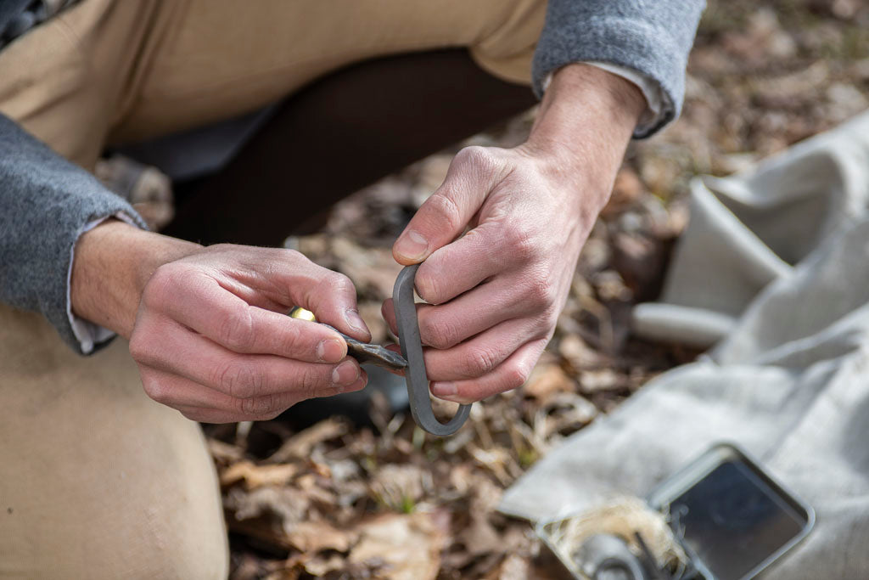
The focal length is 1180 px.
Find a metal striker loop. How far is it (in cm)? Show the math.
Position in the image: (418, 361)
Opposite edges: (399, 274), (439, 436)
Apparent size = sqrt((439 - 399)**2 + (436 - 274)**2) = 167 px
True size ~ 8.0 cm
Depth = focal length * true size / apparent size = 1180 * 8.0 / 167 = 56.5 cm
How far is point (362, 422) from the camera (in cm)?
83.6
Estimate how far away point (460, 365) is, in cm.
56.5
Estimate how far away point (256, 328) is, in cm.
52.7
